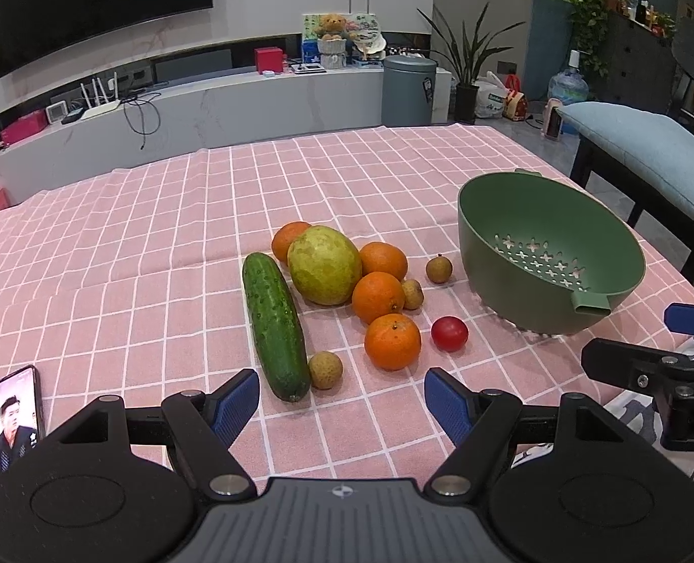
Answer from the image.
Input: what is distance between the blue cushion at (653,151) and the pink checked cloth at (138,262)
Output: 33.4 inches
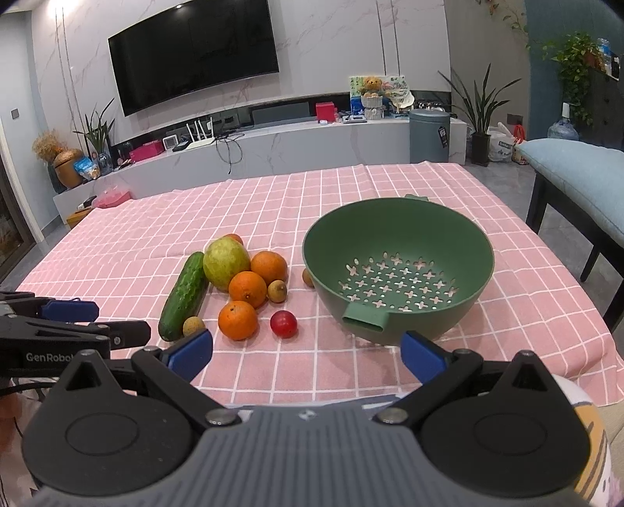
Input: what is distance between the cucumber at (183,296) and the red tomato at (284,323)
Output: 5.1 inches
